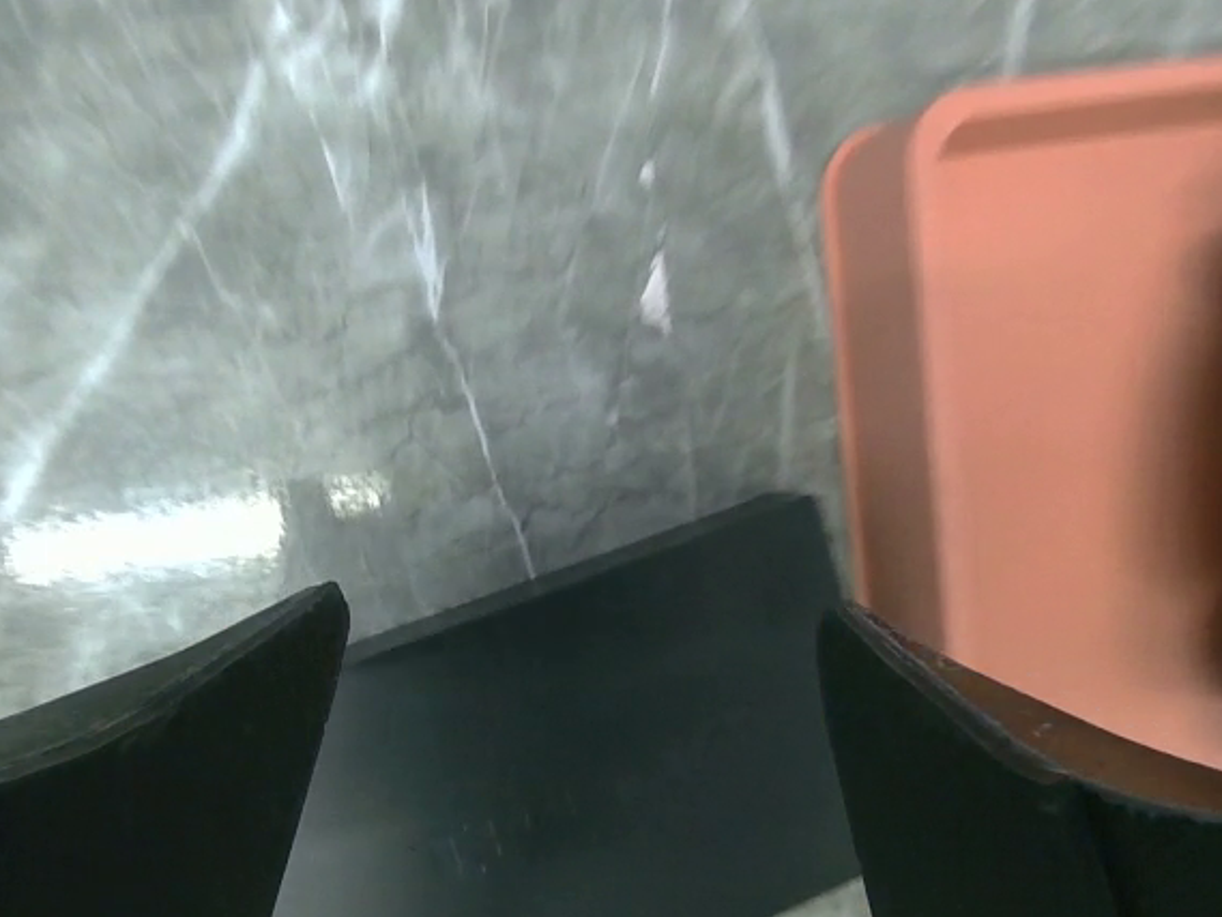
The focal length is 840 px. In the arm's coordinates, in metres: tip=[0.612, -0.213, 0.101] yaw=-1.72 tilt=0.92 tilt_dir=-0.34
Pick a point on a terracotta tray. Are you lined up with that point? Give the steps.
Terracotta tray: pixel (1046, 248)
Going straight down, the gripper lands at: (539, 589)
Gap right in the picture ≈ 0.139 m
Gap up in the picture ≈ 0.092 m
Picture right, in the arm's axes = (cos(yaw), sin(yaw)) = (cos(-1.72), sin(-1.72)) = (-0.149, -0.989)
Picture up, in the arm's axes = (-sin(yaw), cos(yaw)) = (0.989, -0.149)
Move = gap right × picture right + gap up × picture up = 0.139 × (-0.149, -0.989) + 0.092 × (0.989, -0.149) = (0.070, -0.151) m
New position = tip + move = (0.612, -0.213) + (0.070, -0.151) = (0.682, -0.364) m
Distance to move = √(0.070² + (-0.151)²) = 0.166 m
Lined up (within 0.02 m)? 0.166 ≥ 0.02, so no
